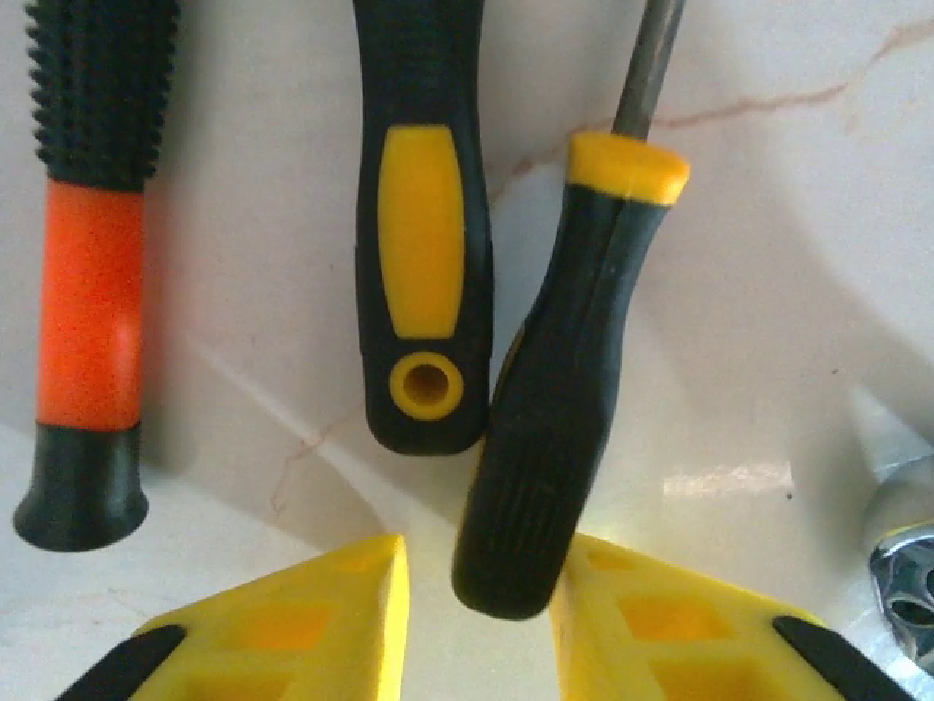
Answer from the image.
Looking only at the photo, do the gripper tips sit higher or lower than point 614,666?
higher
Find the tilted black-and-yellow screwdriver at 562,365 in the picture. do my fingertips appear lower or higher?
lower
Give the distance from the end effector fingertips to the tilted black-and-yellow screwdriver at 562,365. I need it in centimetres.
4.6 centimetres
